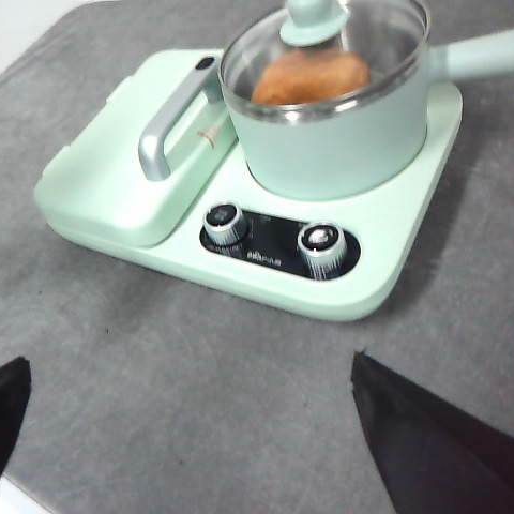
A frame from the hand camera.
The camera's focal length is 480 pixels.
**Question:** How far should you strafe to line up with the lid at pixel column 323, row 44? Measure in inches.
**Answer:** 3.9 in to the right, roughly.

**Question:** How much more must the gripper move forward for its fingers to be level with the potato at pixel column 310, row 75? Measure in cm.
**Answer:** Around 28.0 cm forward.

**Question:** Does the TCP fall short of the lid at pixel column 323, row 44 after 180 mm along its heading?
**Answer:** yes

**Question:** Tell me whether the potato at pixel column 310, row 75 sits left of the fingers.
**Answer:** no

